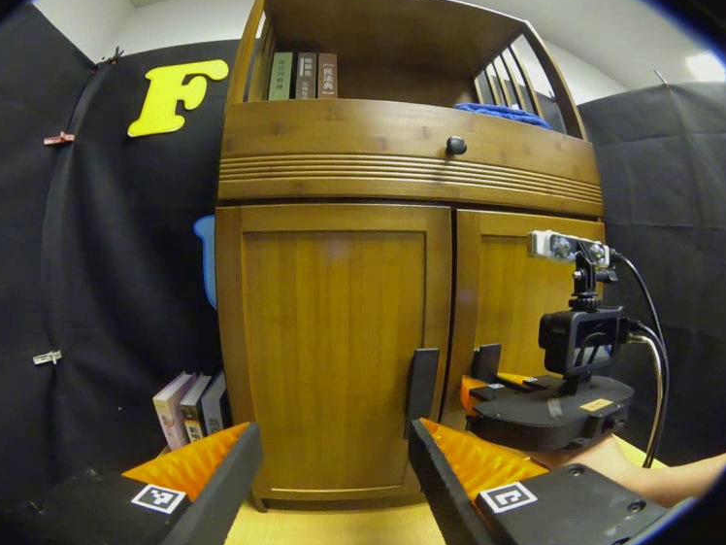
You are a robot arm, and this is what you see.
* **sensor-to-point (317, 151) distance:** 339 mm
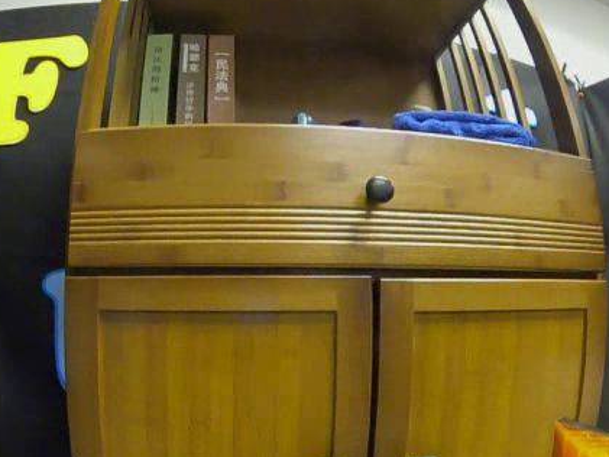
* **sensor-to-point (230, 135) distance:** 434 mm
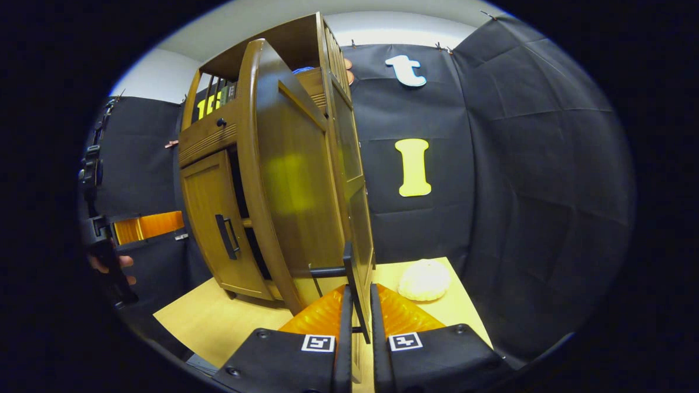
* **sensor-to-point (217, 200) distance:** 417 mm
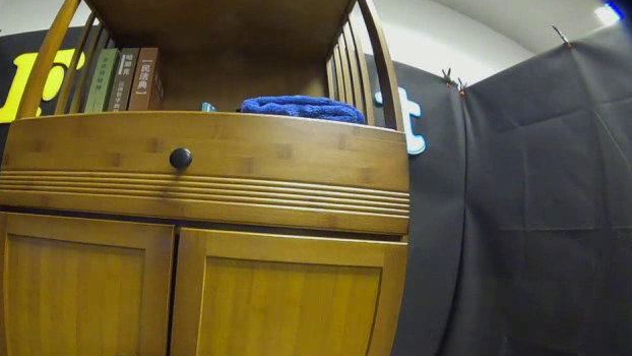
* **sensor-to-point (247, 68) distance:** 826 mm
